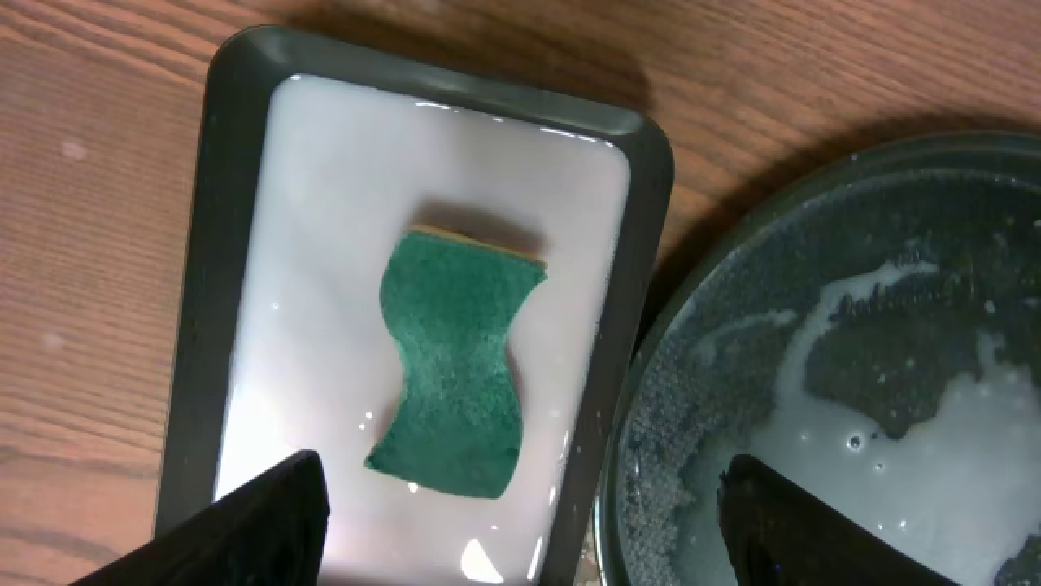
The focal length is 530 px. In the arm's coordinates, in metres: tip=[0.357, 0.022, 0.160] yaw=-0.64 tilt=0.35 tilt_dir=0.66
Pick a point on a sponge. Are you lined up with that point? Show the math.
Sponge: pixel (457, 285)
Going straight down, the gripper lands at: (491, 331)
Offset right in the image ≈ -0.014 m
Offset up in the image ≈ 0.021 m
Image right, in the arm's axes = (cos(yaw), sin(yaw)) = (cos(-0.64), sin(-0.64)) = (0.802, -0.597)
Image up, in the arm's axes = (-sin(yaw), cos(yaw)) = (0.597, 0.802)
Move = offset right * image right + offset up * image up = -0.014 * (0.802, -0.597) + 0.021 * (0.597, 0.802) = (0.001, 0.025) m
Target = tip + move = (0.357, 0.022) + (0.001, 0.025) = (0.358, 0.047) m
Distance to move = sqrt(0.001^2 + 0.025^2) = 0.025 m
Lined up (within 0.02 m)? 0.025 >= 0.02, so no
